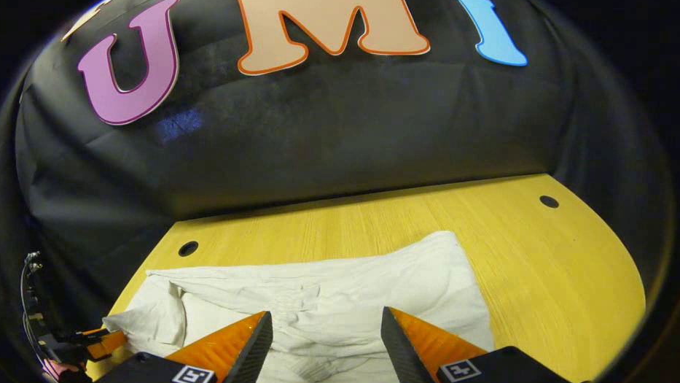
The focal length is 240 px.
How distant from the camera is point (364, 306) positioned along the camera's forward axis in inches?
9.08

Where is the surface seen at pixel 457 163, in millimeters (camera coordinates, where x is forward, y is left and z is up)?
(469, -258, 75)

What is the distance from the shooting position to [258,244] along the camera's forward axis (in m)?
0.424

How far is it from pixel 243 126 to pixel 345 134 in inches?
7.56

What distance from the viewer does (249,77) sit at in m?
0.349

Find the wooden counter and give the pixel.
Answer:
(555, 270)

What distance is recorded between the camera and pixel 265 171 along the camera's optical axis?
1.518ft

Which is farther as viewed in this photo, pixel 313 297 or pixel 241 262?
pixel 241 262

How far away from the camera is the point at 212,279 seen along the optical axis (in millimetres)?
320

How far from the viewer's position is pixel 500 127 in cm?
42.1

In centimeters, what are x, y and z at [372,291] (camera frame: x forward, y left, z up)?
(25.3, -4.0, -13.3)

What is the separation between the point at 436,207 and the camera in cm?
46.5

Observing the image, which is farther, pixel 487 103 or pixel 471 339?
pixel 487 103

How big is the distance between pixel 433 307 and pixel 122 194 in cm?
72.1

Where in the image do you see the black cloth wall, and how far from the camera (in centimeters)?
(329, 138), 43.8 centimeters

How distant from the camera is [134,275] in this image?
1.131ft

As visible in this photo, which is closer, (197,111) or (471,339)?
(471,339)

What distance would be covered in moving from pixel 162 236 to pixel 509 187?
94.0 cm

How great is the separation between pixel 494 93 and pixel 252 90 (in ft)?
1.605
